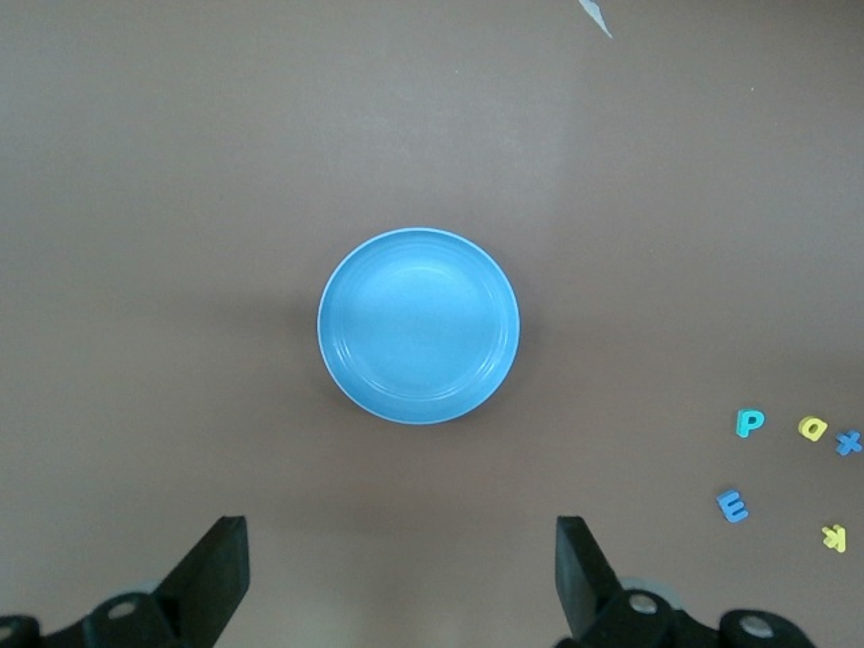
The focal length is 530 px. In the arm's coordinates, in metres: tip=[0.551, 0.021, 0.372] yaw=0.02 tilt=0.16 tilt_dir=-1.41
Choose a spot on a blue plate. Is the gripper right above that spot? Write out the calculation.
Blue plate: pixel (420, 327)
Spot straight below the gripper: (416, 299)
Error right in the picture: about 0.003 m
Error up in the picture: about -0.028 m
Picture right, in the arm's axes = (cos(yaw), sin(yaw)) = (cos(0.02), sin(0.02)) = (1.000, 0.020)
Picture up, in the arm's axes = (-sin(yaw), cos(yaw)) = (-0.020, 1.000)
Move = error right * picture right + error up * picture up = 0.003 * (1.000, 0.020) + (-0.028) * (-0.020, 1.000) = (0.004, -0.028) m
Target = tip + move = (0.551, 0.021) + (0.004, -0.028) = (0.555, -0.007) m
Length of the move = sqrt(0.004^2 + (-0.028)^2) = 0.028 m
Lined up (within 0.02 m)? 0.028 >= 0.02, so no
